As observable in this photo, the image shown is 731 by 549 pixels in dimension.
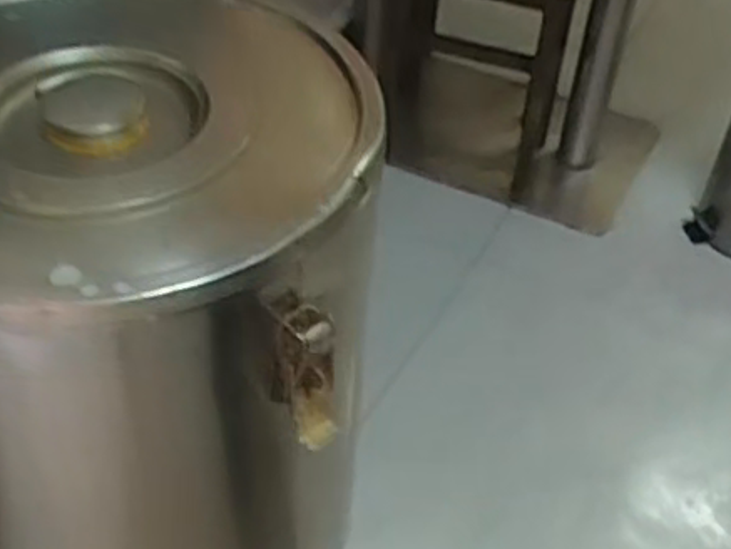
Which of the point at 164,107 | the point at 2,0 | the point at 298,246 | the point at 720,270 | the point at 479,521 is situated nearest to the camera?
the point at 298,246

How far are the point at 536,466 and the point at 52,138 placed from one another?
96.9 centimetres

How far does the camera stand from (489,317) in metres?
1.625

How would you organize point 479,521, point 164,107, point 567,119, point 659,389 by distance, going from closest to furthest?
point 164,107
point 479,521
point 659,389
point 567,119

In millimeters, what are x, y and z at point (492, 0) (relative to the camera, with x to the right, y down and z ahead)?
(244, -522, 1979)

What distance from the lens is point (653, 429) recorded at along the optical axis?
1518 mm

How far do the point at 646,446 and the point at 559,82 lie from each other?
2.879 feet

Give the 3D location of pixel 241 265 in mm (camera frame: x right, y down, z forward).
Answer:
(-66, -4, 537)

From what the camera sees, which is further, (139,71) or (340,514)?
(340,514)

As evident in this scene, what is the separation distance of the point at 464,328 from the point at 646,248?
17.80 inches

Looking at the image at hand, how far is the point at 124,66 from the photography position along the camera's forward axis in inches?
27.09

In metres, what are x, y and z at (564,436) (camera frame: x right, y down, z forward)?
(0.297, 0.241, 1.484)

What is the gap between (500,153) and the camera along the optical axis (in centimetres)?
229.9

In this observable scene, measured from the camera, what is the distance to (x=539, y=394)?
1.532 metres

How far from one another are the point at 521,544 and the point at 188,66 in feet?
2.912

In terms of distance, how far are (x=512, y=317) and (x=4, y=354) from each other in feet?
3.925

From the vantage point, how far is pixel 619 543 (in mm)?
1382

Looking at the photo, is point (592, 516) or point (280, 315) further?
point (592, 516)

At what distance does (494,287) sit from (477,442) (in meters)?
0.351

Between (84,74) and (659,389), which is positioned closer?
(84,74)

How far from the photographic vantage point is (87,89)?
2.200 ft

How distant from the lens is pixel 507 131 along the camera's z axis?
7.440ft

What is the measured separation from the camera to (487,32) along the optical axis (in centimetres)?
202.1
